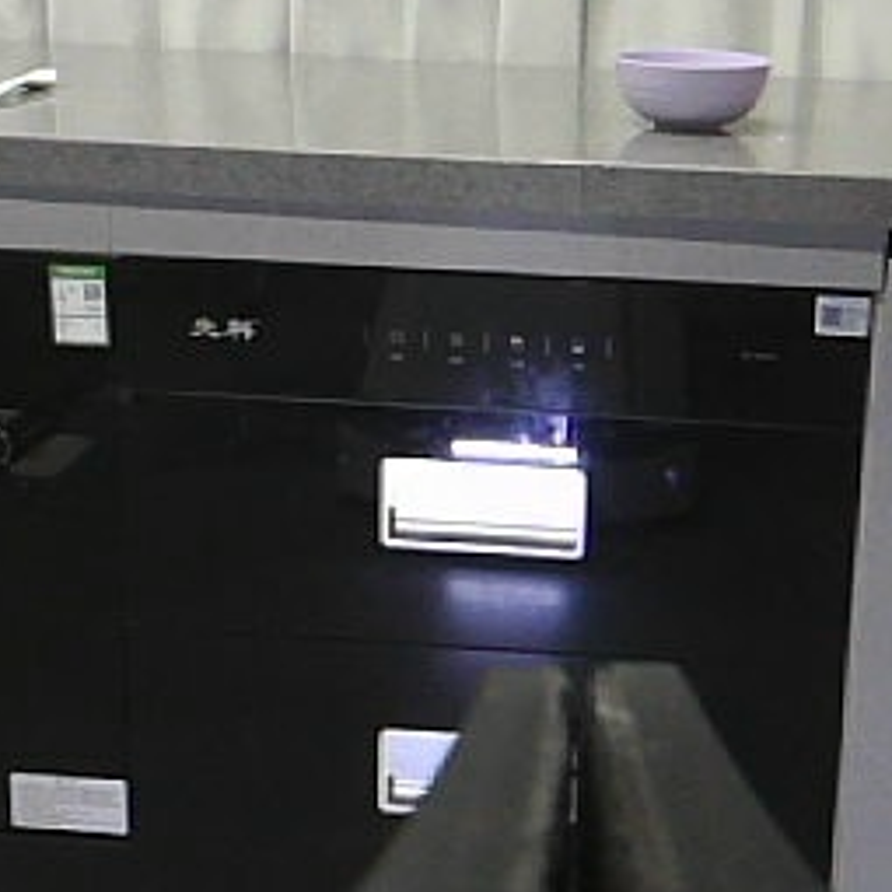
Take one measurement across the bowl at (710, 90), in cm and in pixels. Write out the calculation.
Actual size ≈ 11.3 cm
Edges: (620, 90), (760, 90)
Size in the image = 760 - 620 = 140 px
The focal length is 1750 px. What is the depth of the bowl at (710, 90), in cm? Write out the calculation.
Depth = focal length · actual size / size in the image = 1750 · 11.3 / 140 = 141.2 cm
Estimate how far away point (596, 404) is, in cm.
134.2
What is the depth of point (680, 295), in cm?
131.2
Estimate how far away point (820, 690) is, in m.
1.40
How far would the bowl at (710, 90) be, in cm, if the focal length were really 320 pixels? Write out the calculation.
Depth = focal length · actual size / size in the image = 320 · 11.3 / 140 = 25.8 cm
